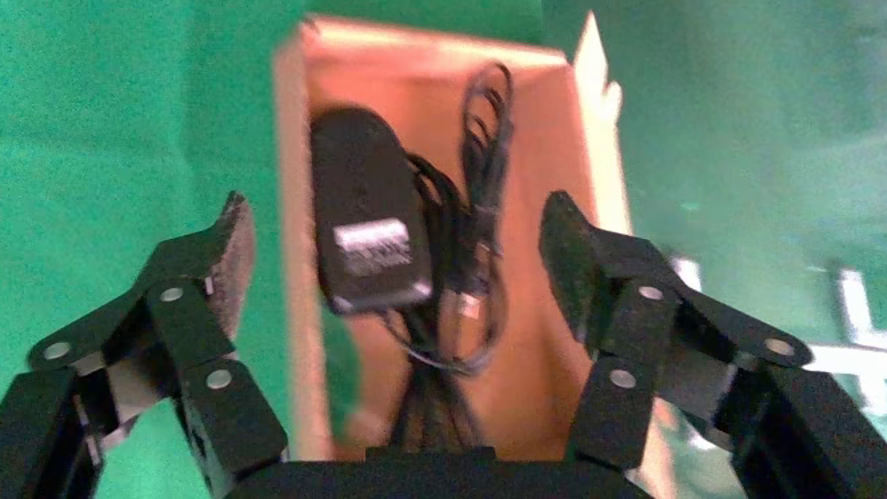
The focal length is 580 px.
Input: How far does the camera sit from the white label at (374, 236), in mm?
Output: From the viewpoint of this photo, the white label at (374, 236) is 310 mm away.
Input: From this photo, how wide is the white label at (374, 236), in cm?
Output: A gripper closing on the white label at (374, 236) needs an opening of about 2.7 cm.
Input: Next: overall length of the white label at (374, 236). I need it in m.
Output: The real-world length of the white label at (374, 236) comes to approximately 0.037 m.
